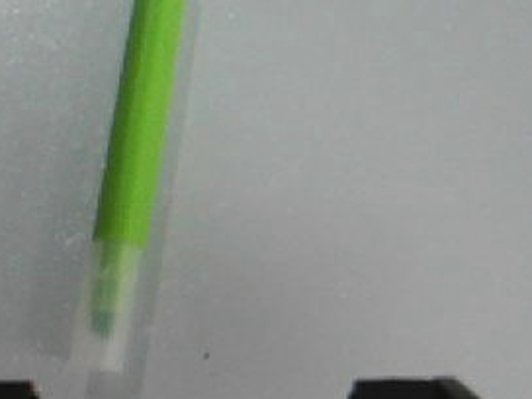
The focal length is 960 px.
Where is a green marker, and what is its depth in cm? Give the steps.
Position in the image: (141, 116)
Endpoints: (109, 151), (161, 160)
Size in pixels = √((161 - 109)² + (160 - 151)²) = 53 px
True size ≈ 1.5 cm
Distance from the camera = focal length · true size / size in pixels = 960 · 1.5 / 53 = 27.2 cm
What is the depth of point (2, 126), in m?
0.297
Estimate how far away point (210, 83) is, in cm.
30.0
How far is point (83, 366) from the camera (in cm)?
27.5
